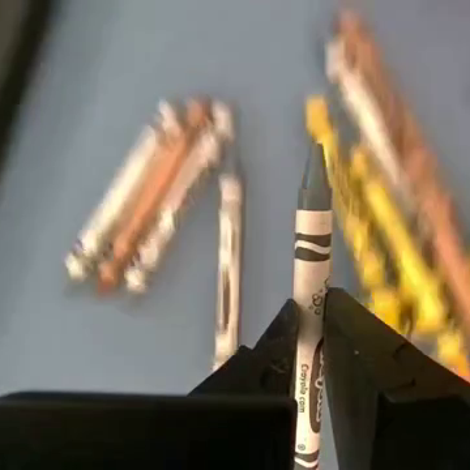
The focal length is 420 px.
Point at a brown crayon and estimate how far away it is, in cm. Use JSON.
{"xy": [175, 148], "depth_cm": 16.2}
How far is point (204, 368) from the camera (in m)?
0.173
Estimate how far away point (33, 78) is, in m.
0.176
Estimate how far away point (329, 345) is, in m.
0.080
